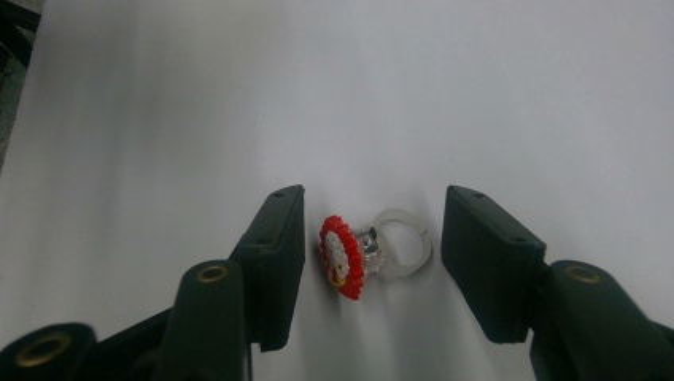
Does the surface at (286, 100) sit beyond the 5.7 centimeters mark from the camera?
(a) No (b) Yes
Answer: (b)
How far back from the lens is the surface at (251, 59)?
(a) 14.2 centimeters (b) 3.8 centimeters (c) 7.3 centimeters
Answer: (a)
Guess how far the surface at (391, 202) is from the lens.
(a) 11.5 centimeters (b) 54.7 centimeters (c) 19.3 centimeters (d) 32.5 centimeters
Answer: (a)
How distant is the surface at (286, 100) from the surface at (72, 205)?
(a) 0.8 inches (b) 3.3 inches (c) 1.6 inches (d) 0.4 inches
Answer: (b)
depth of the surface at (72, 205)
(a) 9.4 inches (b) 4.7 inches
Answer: (b)
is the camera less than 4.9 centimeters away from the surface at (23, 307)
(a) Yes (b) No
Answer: (b)
